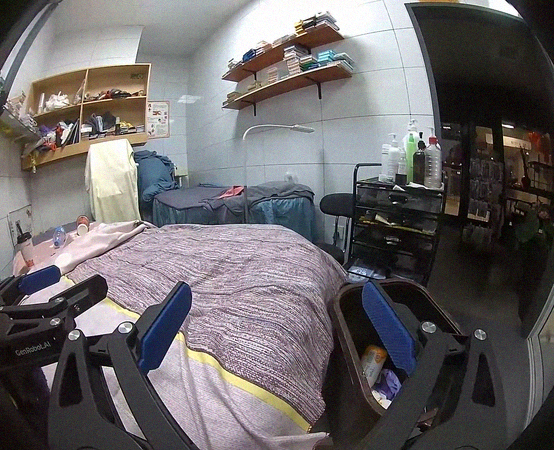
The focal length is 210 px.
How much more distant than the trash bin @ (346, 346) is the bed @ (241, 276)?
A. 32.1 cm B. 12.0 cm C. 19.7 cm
B. 12.0 cm
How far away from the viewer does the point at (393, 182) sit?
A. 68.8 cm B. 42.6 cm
A. 68.8 cm
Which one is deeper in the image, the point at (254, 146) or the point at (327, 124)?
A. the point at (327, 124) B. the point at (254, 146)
B. the point at (254, 146)
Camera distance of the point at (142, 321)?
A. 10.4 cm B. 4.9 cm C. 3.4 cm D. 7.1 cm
D. 7.1 cm
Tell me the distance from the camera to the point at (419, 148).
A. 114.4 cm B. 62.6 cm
B. 62.6 cm
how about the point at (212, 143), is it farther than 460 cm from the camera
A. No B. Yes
A. No
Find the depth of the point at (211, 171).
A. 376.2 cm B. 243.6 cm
B. 243.6 cm
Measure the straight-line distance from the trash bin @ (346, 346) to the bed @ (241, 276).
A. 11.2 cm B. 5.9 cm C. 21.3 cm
C. 21.3 cm
